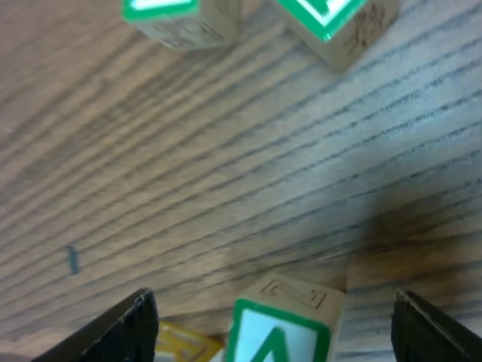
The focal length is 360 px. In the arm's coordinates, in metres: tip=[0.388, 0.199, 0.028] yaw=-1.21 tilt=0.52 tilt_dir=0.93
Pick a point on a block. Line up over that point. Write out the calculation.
Block: at (287, 315)
Going straight down, the gripper lands at: (283, 296)
Offset right in the picture ≈ 0.003 m
Offset up in the picture ≈ -0.003 m
Picture right, in the arm's axes = (cos(yaw), sin(yaw)) = (cos(-1.21), sin(-1.21)) = (0.353, -0.936)
Picture up, in the arm's axes = (-sin(yaw), cos(yaw)) = (0.936, 0.353)
Move = offset right × picture right + offset up × picture up = 0.003 × (0.353, -0.936) + (-0.003) × (0.936, 0.353) = (-0.002, -0.004) m
Target = tip + move = (0.388, 0.199) + (-0.002, -0.004) = (0.386, 0.195) m
Distance to move = √((-0.002)² + (-0.004)²) = 0.004 m
Already lined up (within 0.02 m)? 0.004 < 0.02, so yes
